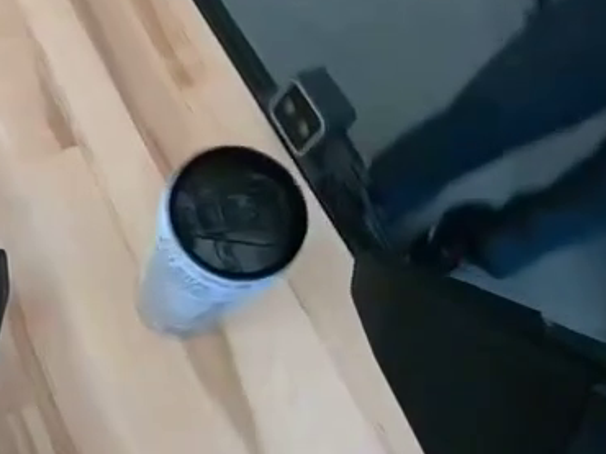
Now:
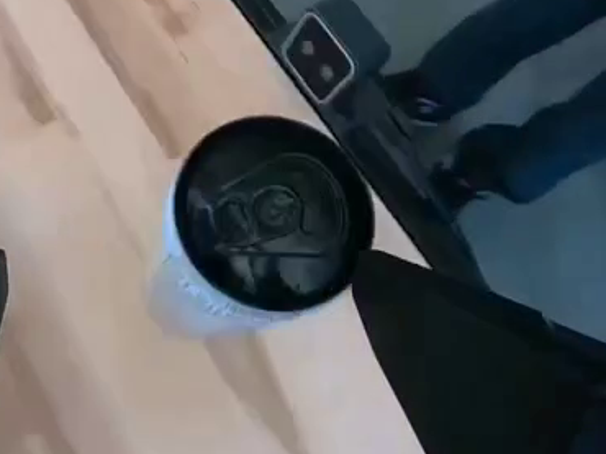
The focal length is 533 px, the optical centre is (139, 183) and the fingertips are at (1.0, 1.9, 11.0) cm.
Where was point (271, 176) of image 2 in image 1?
[238, 188]
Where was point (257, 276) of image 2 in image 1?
[223, 255]
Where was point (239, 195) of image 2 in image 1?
[214, 199]
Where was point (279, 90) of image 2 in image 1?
[263, 139]
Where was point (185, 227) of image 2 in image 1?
[174, 218]
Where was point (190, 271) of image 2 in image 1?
[176, 248]
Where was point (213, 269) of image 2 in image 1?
[193, 247]
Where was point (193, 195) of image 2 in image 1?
[181, 197]
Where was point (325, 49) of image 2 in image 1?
[303, 110]
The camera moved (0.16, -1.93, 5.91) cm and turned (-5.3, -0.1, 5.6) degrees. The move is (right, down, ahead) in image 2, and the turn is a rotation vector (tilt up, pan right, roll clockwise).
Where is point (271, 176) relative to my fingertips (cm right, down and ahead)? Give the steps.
In image 1: (238, 188)
Lens distortion: small
Corrected for the turn = (238, 188) rotated by (5.3, 0.1, -5.6) degrees = (237, 129)
Shift in y = 129 − 176 = -47 px
Pixels from centre = 129 − 183 = -54 px
Depth = (focal length × move down − pixels from centre × move ahead) / shift = (533 × (-1.93) − (-54) × 5.91) / (-47) = (-1028.69 − (-319.14)) / (-47) = -709.55 / (-47) = 15.1 cm
Right of the camera = (x − centre x) × depth / focal length = (271 − 139) × 15.1 / 533 = 3.7 cm
Down from the camera = (y − centre y) × depth / focal length = (176 − 183) × 15.1 / 533 = -0.2 cm
Offset = (right, down, depth) − fingertips = (3.7, -0.2, 15.1) − (1.0, 1.9, 11.0) = (2.7, -2.1, 4.1) cm
Between the fingers? no
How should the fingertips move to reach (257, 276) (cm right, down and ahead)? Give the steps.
In image 1: (223, 255)
Lens distortion: small
Corrected for the turn = (223, 255) rotated by (5.3, 0.1, -5.6) degrees = (228, 197)
Shift in y = 197 − 276 = -79 px
Pixels from centre = 197 − 183 = 14 px
Depth = (focal length × move down − pixels from centre × move ahead) / shift = (533 × (-1.93) − 14 × 5.91) / (-79) = (-1028.69 − 82.74) / (-79) = -1111.43 / (-79) = 14.1 cm
Right of the camera = (x − centre x) × depth / focal length = (257 − 139) × 14.1 / 533 = 3.1 cm
Down from the camera = (y − centre y) × depth / focal length = (276 − 183) × 14.1 / 533 = 2.5 cm
Offset = (right, down, depth) − fingertips = (3.1, 2.5, 14.1) − (1.0, 1.9, 11.0) = (2.1, 0.6, 3.1) cm
Between the fingers? no
